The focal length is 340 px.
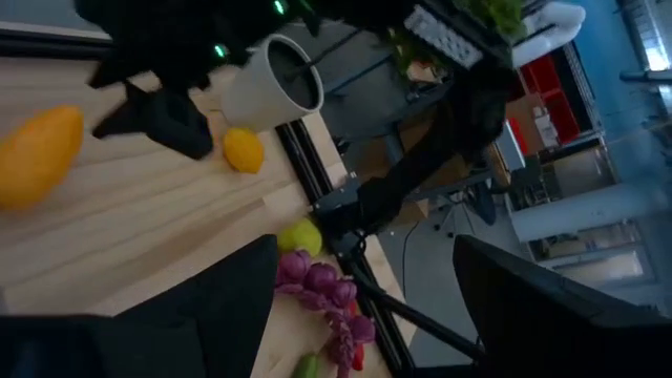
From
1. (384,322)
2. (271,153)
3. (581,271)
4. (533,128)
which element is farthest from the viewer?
(581,271)

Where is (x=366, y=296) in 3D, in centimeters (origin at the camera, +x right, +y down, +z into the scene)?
(6.0, 21.6, 70.3)

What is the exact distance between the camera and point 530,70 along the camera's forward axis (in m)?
3.59

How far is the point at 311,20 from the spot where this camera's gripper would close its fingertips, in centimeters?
21.9

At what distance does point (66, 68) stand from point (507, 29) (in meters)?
0.50

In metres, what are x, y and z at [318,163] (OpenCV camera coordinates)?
(-0.041, -0.061, 0.723)

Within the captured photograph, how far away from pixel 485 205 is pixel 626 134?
248.8 centimetres

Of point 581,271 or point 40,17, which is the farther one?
point 581,271

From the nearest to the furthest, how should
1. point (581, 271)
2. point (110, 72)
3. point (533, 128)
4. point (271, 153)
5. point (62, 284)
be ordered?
1. point (110, 72)
2. point (62, 284)
3. point (271, 153)
4. point (533, 128)
5. point (581, 271)

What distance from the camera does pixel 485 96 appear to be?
0.35 m

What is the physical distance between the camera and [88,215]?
36.4cm

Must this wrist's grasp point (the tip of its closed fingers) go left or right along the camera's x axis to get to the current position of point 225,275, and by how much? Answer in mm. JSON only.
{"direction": "left", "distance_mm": 35}

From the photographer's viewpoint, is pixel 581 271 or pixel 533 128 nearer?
pixel 533 128

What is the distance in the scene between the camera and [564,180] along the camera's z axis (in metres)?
5.07

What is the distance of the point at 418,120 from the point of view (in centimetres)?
224.2

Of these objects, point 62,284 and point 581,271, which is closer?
point 62,284

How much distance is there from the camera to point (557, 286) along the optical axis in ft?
0.23

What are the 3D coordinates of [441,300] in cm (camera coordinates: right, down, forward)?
(100.4, 105.7, 329.3)

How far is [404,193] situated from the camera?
0.57m

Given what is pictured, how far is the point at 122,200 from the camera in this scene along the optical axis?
0.40 m

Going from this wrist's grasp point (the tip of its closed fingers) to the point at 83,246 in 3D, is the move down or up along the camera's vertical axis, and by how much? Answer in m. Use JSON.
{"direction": "down", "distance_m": 0.038}

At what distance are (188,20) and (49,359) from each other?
260 millimetres

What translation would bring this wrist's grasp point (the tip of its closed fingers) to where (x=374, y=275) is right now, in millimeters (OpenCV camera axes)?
(71, 167, 649)

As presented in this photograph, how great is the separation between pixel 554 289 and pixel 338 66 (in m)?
2.92

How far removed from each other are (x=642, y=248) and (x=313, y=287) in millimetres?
6120

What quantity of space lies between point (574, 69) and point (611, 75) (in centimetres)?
97.0

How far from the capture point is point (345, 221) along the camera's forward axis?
2.172 feet
